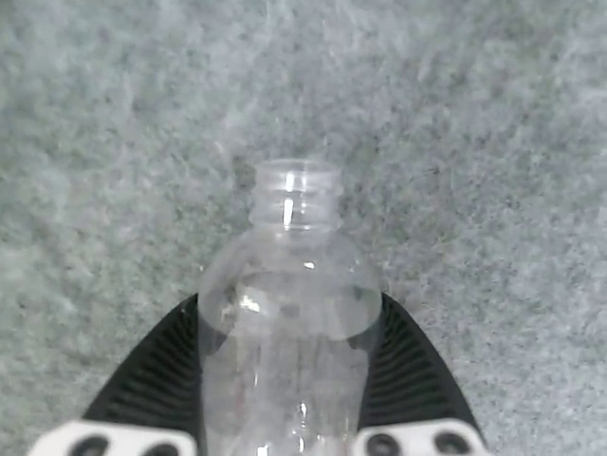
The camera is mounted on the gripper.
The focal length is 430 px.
Prompt: Now find how far pixel (20, 225) is from pixel (132, 156). (Unit: centimeters)
Response: 3

Prompt: Now find how far pixel (55, 169) is from pixel (576, 150). (Unit: centimeters)
Response: 14

Prompt: Now find how far pixel (535, 332) is from pixel (332, 89). (Unit: centimeters)
Response: 10

Prompt: How much depth separates pixel (20, 225) from pixel (535, 332) in centimeters?
Response: 3

